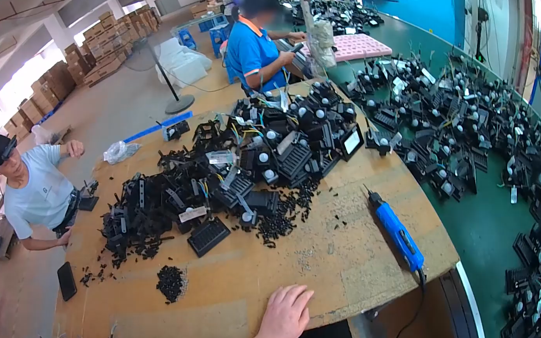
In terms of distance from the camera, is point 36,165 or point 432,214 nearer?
point 432,214

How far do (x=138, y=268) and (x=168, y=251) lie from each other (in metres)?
0.11

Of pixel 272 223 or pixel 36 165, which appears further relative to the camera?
pixel 36 165

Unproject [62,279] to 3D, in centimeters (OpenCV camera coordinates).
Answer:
(-73.2, 39.1, 54.7)

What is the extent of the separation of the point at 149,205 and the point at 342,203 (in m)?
0.58

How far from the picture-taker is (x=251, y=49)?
1.17 metres

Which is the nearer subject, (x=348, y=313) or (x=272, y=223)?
(x=348, y=313)

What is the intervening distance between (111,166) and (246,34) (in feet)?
3.23

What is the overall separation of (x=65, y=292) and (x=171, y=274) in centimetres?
45.6

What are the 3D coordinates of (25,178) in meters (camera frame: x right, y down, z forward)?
(-1.182, 0.019, 0.713)

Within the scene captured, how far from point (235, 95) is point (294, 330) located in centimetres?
304.3

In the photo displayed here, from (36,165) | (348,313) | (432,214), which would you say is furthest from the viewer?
(36,165)

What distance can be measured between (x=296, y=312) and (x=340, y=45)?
148.9 cm

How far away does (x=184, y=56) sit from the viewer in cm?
341.1

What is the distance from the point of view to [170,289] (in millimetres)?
522

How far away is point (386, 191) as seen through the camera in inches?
24.17

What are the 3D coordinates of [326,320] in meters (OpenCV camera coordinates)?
(0.131, 0.315, 0.429)

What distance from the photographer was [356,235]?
552 millimetres

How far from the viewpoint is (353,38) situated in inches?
55.62

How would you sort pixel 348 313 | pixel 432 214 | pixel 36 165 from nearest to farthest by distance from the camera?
1. pixel 348 313
2. pixel 432 214
3. pixel 36 165

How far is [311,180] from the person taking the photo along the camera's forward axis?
2.270ft

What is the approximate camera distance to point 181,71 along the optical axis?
3.24m

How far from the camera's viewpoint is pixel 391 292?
1.430 feet
